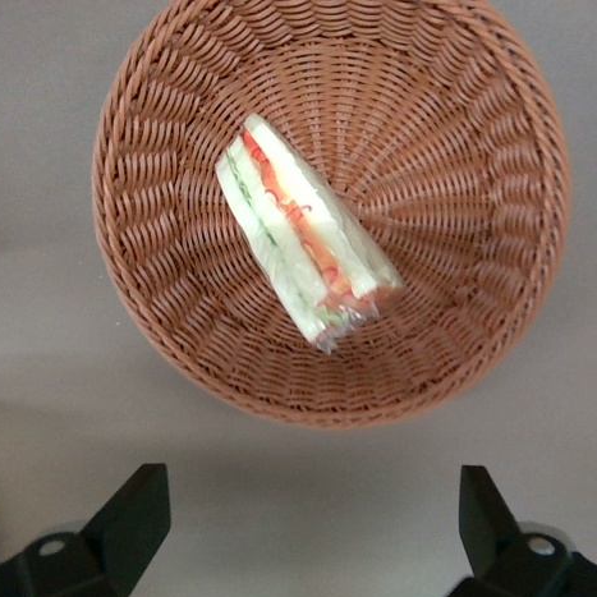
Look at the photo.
Question: Must the end effector translate rightward to align with the sandwich at 301,238? Reply YES or NO.
Answer: NO

Question: For a straight-on approach to the basket at 454,193, what lateral and vertical repositioning does the gripper need first?
Answer: right: 82 mm, up: 104 mm

Question: To aim the TCP right at the sandwich at 301,238, is that up or down in the image?
Answer: up

